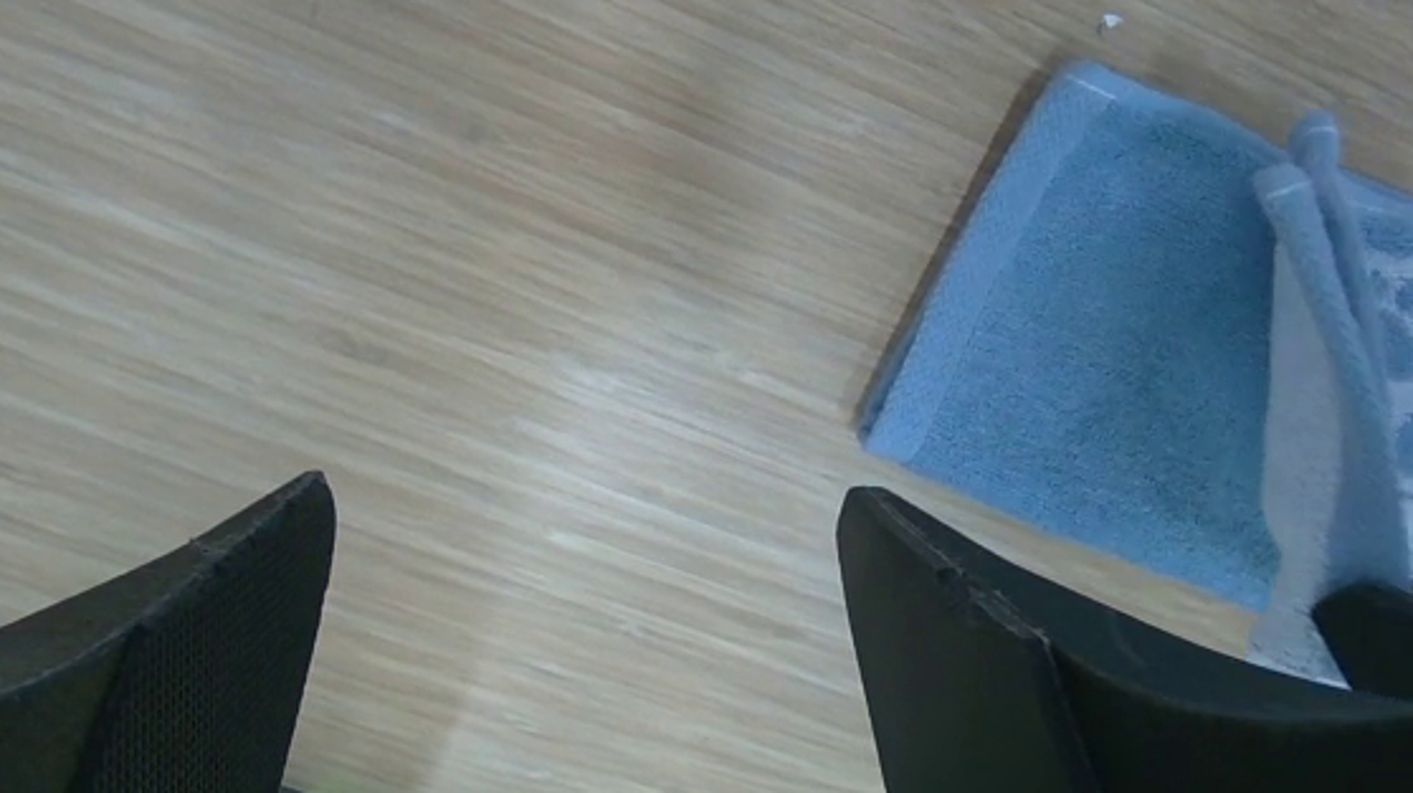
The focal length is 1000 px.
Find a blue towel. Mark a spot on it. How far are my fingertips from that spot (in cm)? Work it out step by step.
Where the fingertips would meet: pixel (597, 500), depth ≈ 14.9 cm
Blue towel: pixel (1077, 383), depth ≈ 28.2 cm
Forward = object depth - fingertip depth = 28.2 - 14.9 = 13.3 cm
Right of the fingertips ≈ 13.3 cm
Down from the fingertips ≈ -1.7 cm
Distance = √(forward² + right² + down²) = √(13.3² + 13.3² + (-1.7)²) = 18.9 cm
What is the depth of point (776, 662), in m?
0.316
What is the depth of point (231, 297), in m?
0.275
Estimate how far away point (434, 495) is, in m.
0.295
